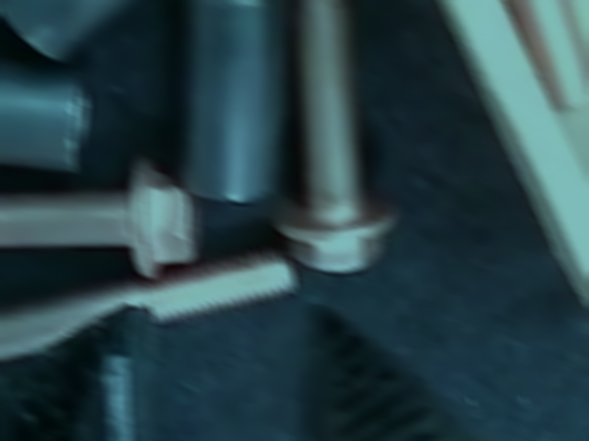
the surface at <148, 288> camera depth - 181 mm
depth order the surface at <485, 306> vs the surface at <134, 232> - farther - The surface at <485, 306>
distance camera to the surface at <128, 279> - 183 mm
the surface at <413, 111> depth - 172 mm
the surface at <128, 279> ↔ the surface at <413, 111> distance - 64 mm
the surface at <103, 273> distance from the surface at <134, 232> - 21 mm
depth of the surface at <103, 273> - 183 mm
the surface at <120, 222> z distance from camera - 167 mm
